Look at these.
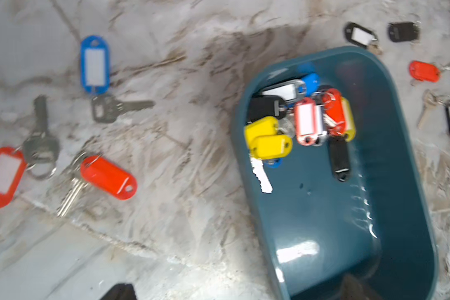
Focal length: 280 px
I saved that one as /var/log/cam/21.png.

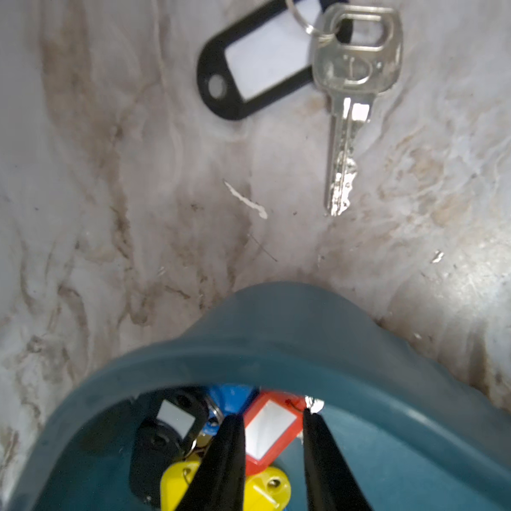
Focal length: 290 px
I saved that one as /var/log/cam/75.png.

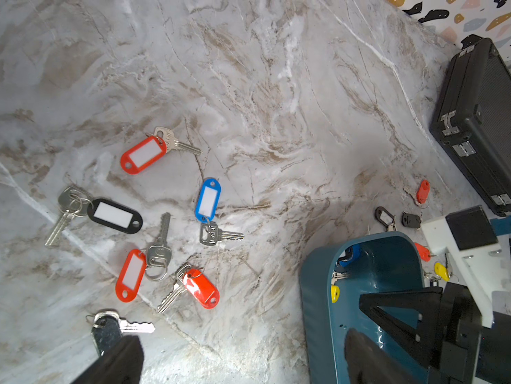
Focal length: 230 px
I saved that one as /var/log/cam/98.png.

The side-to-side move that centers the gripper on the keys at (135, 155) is 11 cm to the left.
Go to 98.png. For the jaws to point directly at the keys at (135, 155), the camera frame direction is up.
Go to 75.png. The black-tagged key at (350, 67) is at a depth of 8 cm.
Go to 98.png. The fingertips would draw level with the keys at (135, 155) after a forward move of 17 cm.
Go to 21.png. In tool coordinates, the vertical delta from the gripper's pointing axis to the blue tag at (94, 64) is 3 cm up.
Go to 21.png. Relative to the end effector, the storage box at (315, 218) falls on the right.
